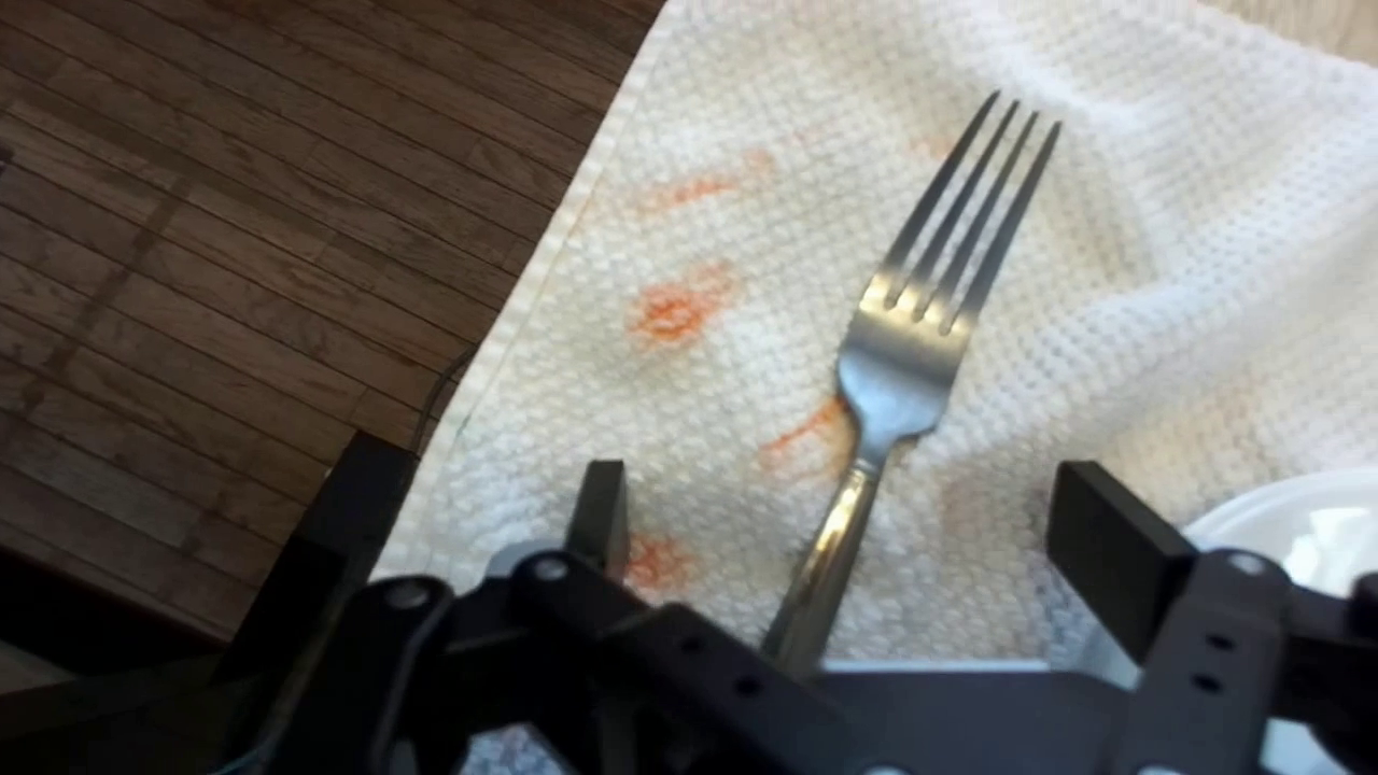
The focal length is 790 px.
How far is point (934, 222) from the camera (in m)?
0.187
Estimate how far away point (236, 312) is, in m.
1.096
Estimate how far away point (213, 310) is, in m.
1.093
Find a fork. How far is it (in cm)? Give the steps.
Position in the image: (911, 326)
Opposite edges: (838, 359), (945, 404)
Apparent size = sqrt((945 - 838)^2 + (404 - 359)^2) = 116 px
True size: about 2.6 cm
Distance from the camera = focal length * true size / apparent size = 790 * 2.6 / 116 = 17.7 cm
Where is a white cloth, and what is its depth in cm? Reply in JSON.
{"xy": [1175, 348], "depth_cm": 18.1}
